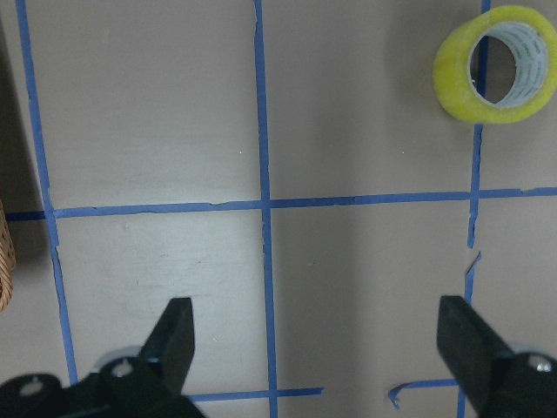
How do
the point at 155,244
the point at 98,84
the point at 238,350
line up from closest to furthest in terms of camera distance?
the point at 98,84
the point at 155,244
the point at 238,350

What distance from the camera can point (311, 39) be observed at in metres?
0.426

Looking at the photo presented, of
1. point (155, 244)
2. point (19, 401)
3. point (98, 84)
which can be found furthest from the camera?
point (155, 244)

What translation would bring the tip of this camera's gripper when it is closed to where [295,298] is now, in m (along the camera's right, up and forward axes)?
(0.000, -0.069, 0.322)

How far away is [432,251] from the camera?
18.79 inches

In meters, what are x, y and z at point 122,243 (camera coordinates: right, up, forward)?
(-0.184, -0.041, 0.458)

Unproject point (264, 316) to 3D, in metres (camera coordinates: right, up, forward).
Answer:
(-0.026, -0.129, 0.483)

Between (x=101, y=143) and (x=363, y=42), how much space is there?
0.981 feet

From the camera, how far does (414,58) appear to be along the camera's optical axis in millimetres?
436

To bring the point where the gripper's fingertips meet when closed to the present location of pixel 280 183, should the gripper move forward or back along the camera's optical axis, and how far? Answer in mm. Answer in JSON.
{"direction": "forward", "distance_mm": 295}

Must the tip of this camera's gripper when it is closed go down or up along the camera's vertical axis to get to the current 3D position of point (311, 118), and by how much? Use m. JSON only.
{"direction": "up", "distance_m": 0.135}

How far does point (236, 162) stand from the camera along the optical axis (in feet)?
1.467

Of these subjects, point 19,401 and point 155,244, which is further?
point 155,244

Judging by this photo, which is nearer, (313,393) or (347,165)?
(347,165)

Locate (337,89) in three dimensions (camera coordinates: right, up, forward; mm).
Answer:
(55, 127, 437)

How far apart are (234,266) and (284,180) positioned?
0.115m

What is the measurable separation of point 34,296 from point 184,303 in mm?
420

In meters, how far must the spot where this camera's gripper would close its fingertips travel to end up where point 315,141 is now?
0.309

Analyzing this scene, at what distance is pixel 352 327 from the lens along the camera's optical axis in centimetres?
49.1

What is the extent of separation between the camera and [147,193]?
0.449 m

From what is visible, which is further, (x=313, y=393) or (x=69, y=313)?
(x=313, y=393)

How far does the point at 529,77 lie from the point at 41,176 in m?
0.527

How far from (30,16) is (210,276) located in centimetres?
32.8

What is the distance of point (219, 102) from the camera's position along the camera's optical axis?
43.4 centimetres

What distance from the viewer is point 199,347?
488mm

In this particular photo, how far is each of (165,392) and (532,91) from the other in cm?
45.0

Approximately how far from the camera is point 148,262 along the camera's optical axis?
0.464m
